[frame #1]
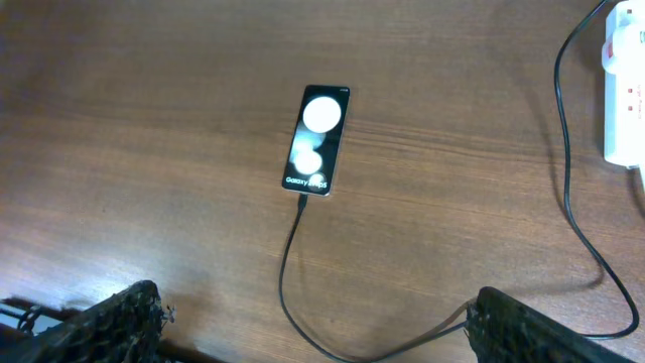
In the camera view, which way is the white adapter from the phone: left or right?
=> right
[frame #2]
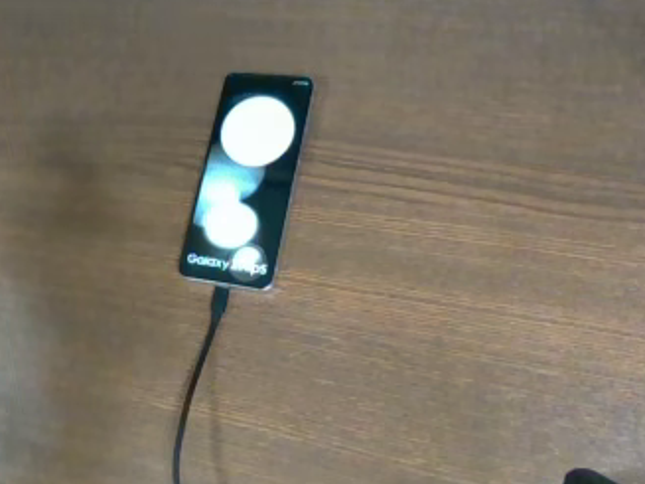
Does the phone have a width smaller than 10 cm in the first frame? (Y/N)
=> Y
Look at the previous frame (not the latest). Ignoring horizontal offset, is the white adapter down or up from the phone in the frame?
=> up
